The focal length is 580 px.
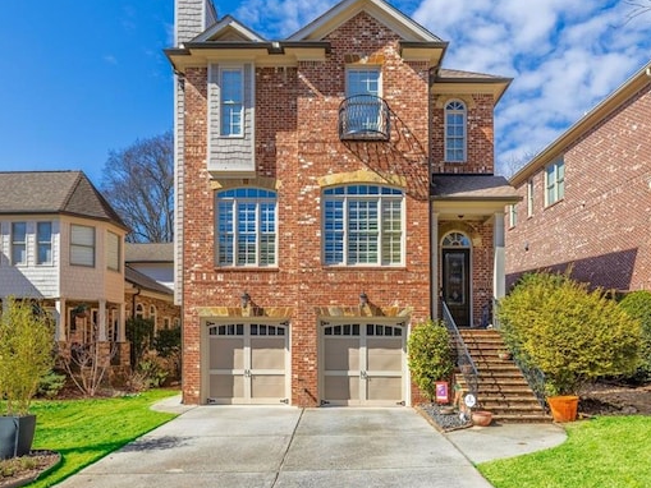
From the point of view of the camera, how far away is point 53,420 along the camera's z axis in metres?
13.2

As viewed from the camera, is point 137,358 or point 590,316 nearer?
point 590,316

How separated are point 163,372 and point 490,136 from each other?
12782 mm

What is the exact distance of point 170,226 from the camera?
4250 cm

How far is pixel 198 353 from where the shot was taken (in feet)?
48.4

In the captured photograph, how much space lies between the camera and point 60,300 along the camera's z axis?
1926 centimetres

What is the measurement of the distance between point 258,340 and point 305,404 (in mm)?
1984

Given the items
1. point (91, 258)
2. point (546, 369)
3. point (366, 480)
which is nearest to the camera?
point (366, 480)

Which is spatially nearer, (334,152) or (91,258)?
(334,152)

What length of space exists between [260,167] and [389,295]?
4623 mm

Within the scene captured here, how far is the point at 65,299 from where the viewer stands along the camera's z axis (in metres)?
19.5

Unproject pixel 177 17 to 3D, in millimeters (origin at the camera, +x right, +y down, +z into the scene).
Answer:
(-4106, -6284, 16029)

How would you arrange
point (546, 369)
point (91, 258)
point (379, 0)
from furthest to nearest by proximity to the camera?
1. point (91, 258)
2. point (379, 0)
3. point (546, 369)

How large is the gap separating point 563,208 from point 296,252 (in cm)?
1250

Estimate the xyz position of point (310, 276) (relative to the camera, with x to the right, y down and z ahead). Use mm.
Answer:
(-384, 810, 14513)

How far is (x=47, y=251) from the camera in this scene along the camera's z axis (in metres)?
19.3

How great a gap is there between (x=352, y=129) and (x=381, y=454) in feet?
26.7

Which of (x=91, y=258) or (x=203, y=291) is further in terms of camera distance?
(x=91, y=258)

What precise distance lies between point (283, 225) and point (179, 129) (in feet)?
12.8

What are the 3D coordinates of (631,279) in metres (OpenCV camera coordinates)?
(9.26, 1.06, 17.76)

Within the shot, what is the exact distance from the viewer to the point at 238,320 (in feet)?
48.7

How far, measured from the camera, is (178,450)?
991 cm

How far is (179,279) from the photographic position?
15276 millimetres
